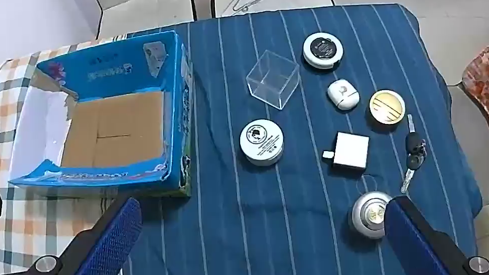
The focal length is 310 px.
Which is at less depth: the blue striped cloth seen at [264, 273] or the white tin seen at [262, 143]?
The blue striped cloth.
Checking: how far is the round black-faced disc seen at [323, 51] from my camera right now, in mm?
557 millimetres.
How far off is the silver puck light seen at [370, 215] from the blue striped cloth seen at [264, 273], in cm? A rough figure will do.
18 centimetres.
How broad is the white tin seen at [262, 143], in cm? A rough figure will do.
7 centimetres.
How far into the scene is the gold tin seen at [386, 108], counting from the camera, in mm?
498 millimetres.
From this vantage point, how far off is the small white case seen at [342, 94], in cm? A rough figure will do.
52 centimetres.
